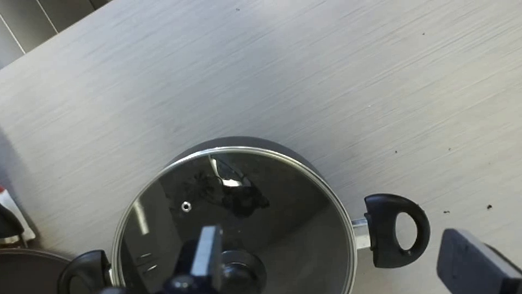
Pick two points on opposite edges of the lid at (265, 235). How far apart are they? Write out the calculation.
True span ≈ 23.1 cm
Edges: (134, 201), (354, 259)
Apparent span = √((354 - 134)² + (259 - 201)²) = 228 px
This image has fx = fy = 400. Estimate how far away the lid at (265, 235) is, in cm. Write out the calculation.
Distance from the camera = focal length · true span / apparent span = 400 · 23.1 / 228 = 40.5 cm
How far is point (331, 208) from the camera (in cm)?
40.0
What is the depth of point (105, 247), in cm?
52.6
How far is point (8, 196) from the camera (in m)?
0.497
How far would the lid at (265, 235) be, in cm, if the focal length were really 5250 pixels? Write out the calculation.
Distance from the camera = focal length · true span / apparent span = 5250 · 23.1 / 228 = 531.9 cm
